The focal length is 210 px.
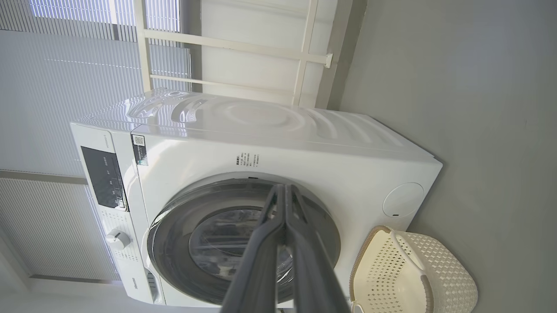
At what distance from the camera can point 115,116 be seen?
46.6 centimetres

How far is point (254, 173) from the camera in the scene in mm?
438

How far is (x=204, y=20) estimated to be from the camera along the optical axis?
105.8 cm

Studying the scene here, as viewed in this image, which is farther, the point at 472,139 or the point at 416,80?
the point at 416,80

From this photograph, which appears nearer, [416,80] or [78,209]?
[416,80]

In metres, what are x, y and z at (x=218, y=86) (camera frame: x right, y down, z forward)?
(-0.339, -0.391, 1.165)

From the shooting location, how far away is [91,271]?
1636 mm

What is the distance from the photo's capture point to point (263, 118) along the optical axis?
57.8 centimetres

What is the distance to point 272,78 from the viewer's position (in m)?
1.152

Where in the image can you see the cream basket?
[413, 269]

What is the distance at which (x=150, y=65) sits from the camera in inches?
42.13

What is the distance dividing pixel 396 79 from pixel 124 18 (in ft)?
4.210

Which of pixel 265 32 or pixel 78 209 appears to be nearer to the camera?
pixel 265 32

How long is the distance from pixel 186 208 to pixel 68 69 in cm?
127.1

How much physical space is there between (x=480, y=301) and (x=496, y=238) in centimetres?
12.2

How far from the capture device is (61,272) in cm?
162.4

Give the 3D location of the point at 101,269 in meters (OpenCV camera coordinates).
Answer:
(-1.436, 0.900, 1.638)

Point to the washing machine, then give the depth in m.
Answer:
[278, 131], 0.504 m

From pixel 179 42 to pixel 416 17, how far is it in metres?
1.050
